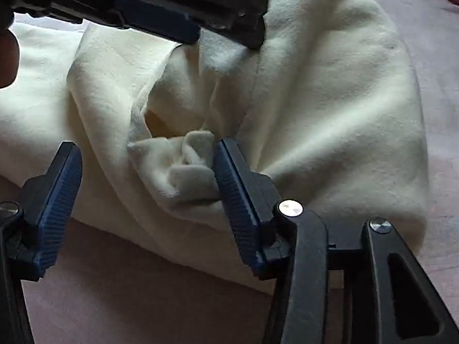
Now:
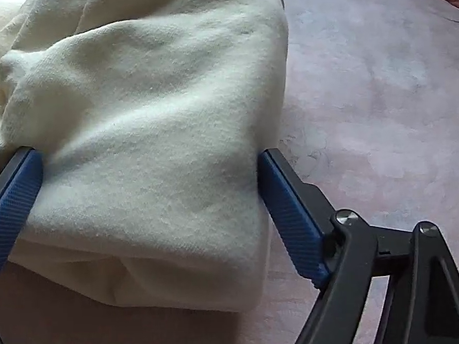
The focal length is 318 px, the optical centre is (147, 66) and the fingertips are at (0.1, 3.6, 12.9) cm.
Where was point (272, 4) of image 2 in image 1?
[394, 24]
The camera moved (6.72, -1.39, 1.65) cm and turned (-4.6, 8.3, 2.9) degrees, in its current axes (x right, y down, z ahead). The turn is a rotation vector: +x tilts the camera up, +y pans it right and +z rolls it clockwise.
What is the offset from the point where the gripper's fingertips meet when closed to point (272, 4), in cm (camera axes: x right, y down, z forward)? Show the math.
Match in image 1: (394, 24)
Lens distortion: too large to triangulate
Depth ≈ 14.7 cm
Right of the camera ≈ 6.2 cm
Down from the camera ≈ -3.1 cm
Offset = (right, down, depth) - fingertips = (6.2, -3.1, 14.7) - (0.1, 3.6, 12.9) = (6.1, -6.7, 1.8) cm
Is that point where the fingertips would close? no
